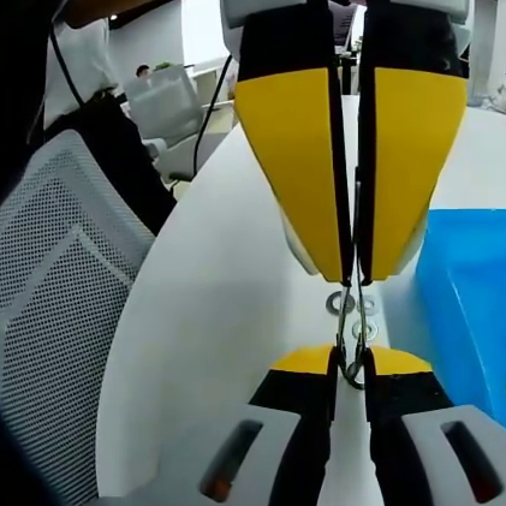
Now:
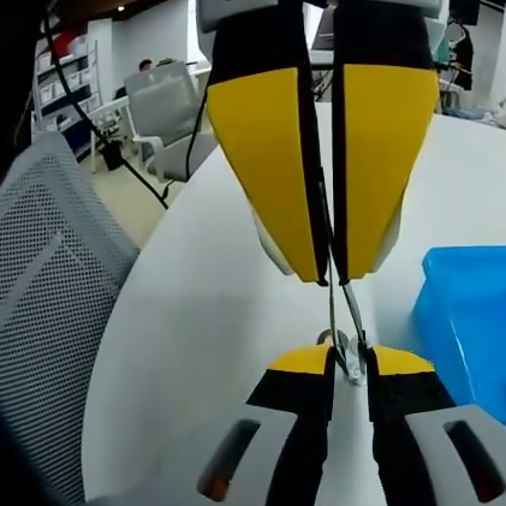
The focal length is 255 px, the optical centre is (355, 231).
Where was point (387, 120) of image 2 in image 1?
moved
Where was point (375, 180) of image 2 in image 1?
moved
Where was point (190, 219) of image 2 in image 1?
[203, 206]
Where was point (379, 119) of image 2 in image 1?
moved
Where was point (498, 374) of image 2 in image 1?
[499, 332]
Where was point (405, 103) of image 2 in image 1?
moved
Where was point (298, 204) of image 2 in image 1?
moved
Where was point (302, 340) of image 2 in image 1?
[313, 304]
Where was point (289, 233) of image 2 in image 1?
moved
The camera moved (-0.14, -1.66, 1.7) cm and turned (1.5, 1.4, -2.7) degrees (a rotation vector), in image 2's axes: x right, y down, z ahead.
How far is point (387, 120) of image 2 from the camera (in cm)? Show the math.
In image 1: it moved, so can't triangulate
Estimated depth ≈ 4.7 cm
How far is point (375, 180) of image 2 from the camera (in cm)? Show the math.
In image 1: it moved, so can't triangulate
Estimated depth ≈ 5.0 cm
